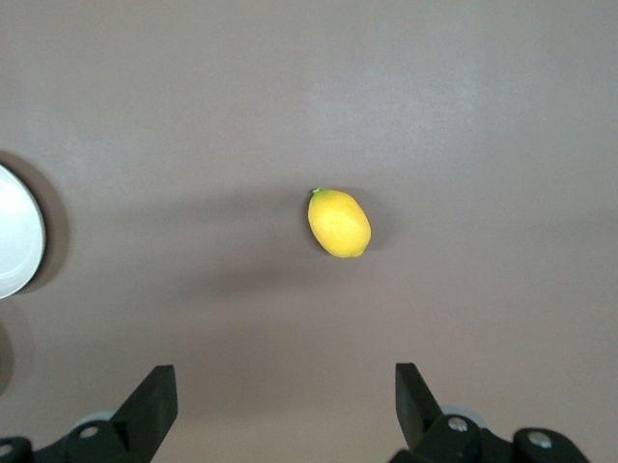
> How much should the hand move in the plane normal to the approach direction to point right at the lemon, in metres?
0.043m right, then 0.043m up.
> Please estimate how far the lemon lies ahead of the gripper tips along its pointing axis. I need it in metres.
0.260m.
